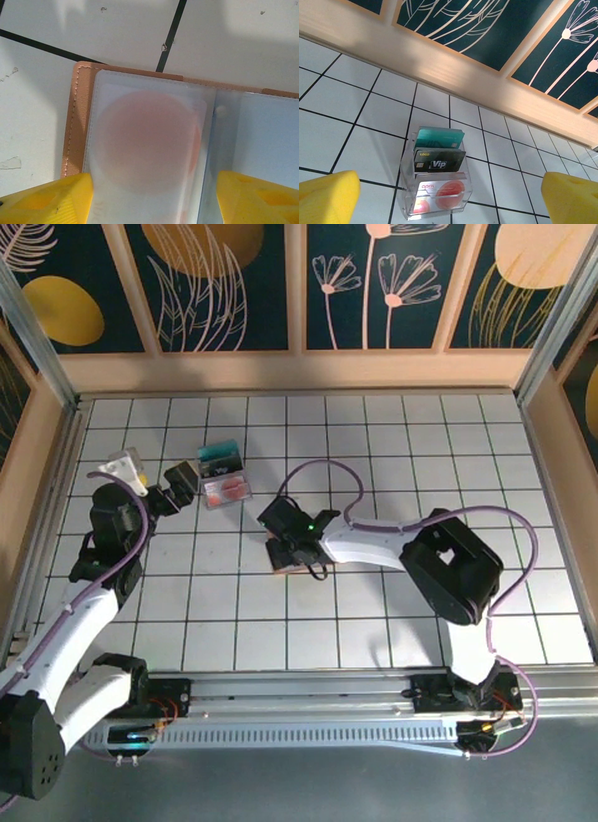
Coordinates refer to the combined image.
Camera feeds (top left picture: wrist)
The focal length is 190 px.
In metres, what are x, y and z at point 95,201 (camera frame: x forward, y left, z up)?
(0.096, 0.028, -0.046)

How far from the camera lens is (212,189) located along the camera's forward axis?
0.095 metres

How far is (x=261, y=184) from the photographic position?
73mm

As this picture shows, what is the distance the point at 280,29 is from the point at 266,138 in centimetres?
6.2

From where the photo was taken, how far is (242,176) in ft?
0.265

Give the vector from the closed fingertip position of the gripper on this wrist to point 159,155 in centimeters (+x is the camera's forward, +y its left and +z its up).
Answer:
(0.2, -0.3, 1.3)

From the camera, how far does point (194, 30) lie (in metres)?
0.103

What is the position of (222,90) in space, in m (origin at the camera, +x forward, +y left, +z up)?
(0.097, -0.039, 0.012)

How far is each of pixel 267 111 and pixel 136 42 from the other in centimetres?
8.0

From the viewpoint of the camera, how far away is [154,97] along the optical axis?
0.312 feet

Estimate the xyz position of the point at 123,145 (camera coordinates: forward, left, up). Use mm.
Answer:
(95, 13, -16)

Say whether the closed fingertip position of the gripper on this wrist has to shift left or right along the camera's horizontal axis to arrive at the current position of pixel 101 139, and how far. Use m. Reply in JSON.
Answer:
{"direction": "left", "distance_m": 0.027}

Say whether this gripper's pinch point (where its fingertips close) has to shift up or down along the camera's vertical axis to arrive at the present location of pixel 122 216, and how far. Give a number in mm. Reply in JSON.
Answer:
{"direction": "down", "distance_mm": 19}

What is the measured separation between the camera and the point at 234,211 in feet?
0.245

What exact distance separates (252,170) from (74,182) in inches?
3.42

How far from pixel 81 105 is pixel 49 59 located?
34mm

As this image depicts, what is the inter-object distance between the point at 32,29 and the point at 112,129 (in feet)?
0.247

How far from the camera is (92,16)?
0.105 meters

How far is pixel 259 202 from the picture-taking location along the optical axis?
60mm

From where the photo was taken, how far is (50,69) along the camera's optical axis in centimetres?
10.5

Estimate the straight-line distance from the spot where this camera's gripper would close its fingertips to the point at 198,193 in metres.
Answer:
0.024

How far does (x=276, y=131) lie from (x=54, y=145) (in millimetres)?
121
